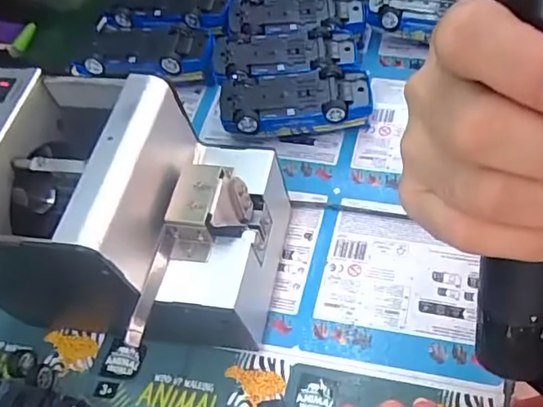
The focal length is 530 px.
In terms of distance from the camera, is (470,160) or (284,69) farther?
(284,69)

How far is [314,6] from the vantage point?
1.709 feet

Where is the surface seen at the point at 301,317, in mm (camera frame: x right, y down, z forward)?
(23, 85, 386)

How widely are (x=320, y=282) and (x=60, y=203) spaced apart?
0.189 metres

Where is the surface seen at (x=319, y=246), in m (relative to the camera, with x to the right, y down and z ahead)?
(0.040, 0.035, 0.417)

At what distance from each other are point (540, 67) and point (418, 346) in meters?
0.258

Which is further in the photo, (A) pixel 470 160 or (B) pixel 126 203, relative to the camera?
(B) pixel 126 203

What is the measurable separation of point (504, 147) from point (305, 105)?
1.011ft

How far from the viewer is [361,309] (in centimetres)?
37.9

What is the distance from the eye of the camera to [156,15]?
1.837 feet

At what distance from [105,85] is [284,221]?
0.533 ft

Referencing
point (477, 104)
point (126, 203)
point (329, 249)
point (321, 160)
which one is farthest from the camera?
point (321, 160)

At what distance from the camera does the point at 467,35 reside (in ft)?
0.493

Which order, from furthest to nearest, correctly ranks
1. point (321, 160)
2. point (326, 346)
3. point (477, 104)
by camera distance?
point (321, 160) → point (326, 346) → point (477, 104)

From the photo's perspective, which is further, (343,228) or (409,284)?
(343,228)

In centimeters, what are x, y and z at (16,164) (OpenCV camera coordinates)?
(-15.1, -2.2, 34.4)

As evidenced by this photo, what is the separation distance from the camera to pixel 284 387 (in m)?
0.359

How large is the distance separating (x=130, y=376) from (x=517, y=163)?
1.062 ft

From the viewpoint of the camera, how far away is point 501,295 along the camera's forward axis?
0.193m

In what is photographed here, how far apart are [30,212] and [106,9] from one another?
0.303 m

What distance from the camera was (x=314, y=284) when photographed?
400 mm

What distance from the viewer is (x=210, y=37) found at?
523mm

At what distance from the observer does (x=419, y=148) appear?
0.193 metres
